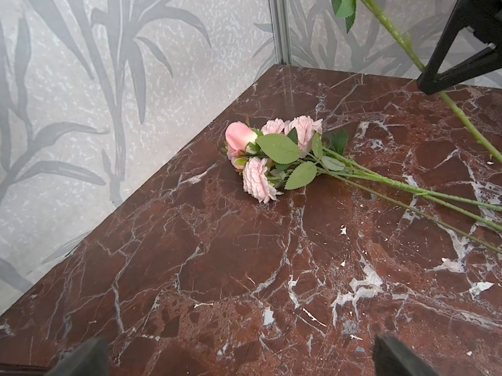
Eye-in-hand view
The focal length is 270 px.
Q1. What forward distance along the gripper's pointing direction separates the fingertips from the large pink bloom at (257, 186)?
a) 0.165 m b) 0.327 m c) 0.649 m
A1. b)

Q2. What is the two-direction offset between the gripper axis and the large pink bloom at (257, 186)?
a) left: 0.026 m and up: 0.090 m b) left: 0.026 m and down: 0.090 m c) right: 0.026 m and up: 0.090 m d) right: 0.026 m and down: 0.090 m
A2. d)

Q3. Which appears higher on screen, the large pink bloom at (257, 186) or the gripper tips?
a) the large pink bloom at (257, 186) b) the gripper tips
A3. a)

